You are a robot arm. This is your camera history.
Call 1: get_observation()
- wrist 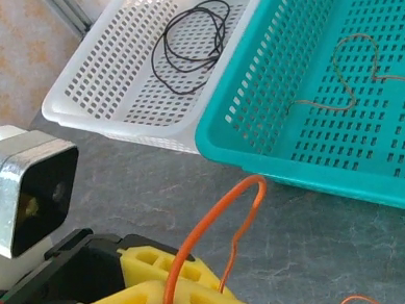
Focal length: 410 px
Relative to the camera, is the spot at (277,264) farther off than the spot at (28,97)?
Nope
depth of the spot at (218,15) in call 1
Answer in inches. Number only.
24.5
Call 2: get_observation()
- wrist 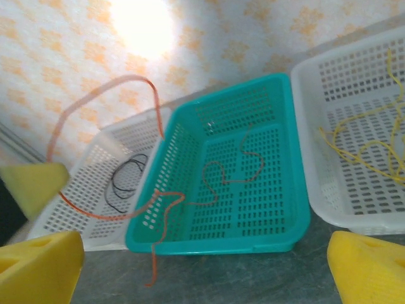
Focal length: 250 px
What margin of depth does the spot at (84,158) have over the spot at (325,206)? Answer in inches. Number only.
14.6
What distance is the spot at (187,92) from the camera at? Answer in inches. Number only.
23.4
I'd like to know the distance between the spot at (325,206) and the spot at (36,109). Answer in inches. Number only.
29.3
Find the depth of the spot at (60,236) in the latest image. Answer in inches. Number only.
3.3
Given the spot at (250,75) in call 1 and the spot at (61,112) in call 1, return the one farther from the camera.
spot at (61,112) in call 1
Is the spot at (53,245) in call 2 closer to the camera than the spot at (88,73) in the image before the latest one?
Yep
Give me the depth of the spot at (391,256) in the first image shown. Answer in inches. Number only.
13.6
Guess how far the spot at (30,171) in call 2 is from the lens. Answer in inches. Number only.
5.9
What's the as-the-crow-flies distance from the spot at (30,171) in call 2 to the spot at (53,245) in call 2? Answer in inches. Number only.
3.7
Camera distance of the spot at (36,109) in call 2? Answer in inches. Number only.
26.7
